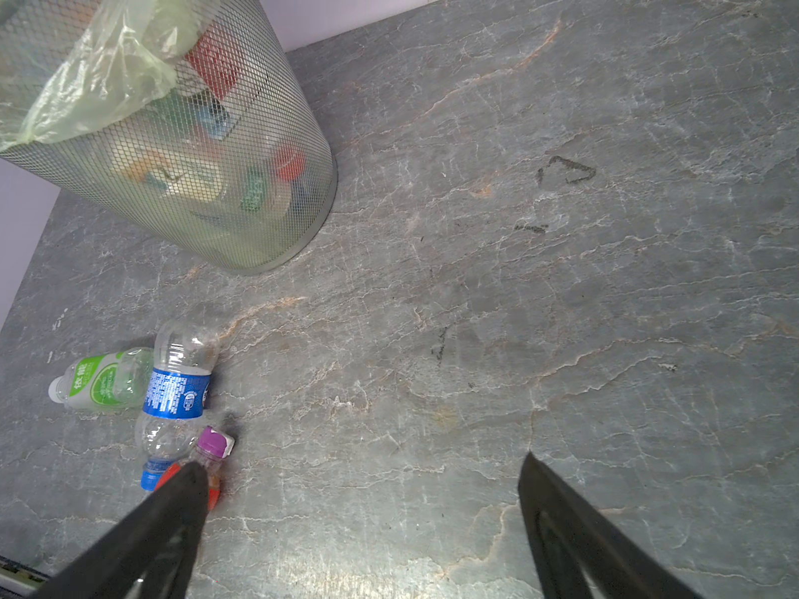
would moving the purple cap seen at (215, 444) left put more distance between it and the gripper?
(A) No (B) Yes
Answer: (B)
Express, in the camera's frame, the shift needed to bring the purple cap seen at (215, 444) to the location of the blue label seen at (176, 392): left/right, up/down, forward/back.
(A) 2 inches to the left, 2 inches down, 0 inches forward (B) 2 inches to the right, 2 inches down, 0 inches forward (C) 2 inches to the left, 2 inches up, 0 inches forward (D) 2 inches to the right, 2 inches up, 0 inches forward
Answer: (C)
